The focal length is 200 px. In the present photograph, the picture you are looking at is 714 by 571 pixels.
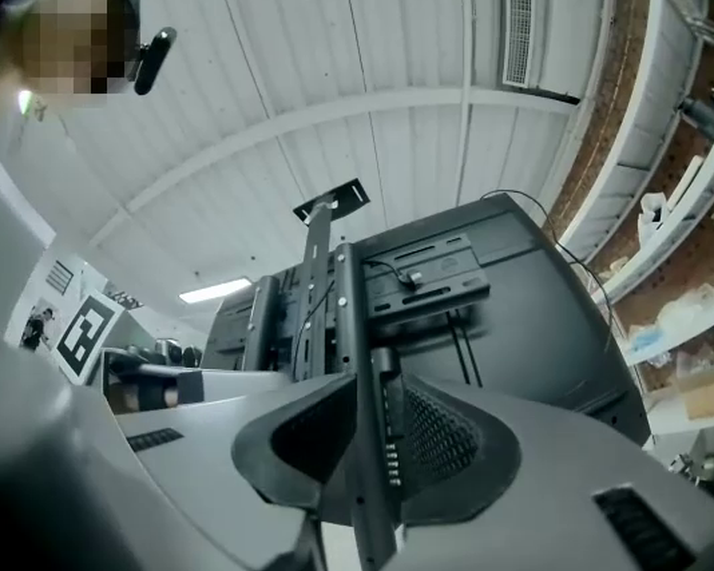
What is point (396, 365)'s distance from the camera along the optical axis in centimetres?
35.2

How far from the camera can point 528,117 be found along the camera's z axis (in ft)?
3.495

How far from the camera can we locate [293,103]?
1127mm

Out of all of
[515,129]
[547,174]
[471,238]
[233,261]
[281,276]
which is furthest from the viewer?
[233,261]

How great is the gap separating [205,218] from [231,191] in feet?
1.664

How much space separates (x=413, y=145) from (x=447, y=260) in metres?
1.579

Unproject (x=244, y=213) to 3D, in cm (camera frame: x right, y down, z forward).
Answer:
(-115.3, -71.4, 187.8)

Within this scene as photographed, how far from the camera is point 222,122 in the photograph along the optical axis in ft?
3.782

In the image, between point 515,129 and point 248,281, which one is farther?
point 248,281

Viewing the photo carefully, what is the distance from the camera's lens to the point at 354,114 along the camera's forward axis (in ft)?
3.699

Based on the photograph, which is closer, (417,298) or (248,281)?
(417,298)

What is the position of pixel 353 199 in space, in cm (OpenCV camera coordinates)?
(-1.5, -29.2, 66.3)

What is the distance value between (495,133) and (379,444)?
217.2 cm

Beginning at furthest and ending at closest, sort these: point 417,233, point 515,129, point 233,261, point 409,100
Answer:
point 233,261 → point 515,129 → point 409,100 → point 417,233

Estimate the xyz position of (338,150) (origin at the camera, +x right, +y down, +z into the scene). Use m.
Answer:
(-0.166, -1.085, 1.456)

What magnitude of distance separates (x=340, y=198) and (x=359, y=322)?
49.2 cm

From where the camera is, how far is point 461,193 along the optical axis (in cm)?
180.5

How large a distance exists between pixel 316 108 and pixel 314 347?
1.488 metres

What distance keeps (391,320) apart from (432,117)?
5.537ft

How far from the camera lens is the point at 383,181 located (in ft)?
5.591

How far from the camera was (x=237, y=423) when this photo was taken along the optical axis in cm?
5.6

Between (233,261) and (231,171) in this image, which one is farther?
(233,261)

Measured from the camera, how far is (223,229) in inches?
79.21
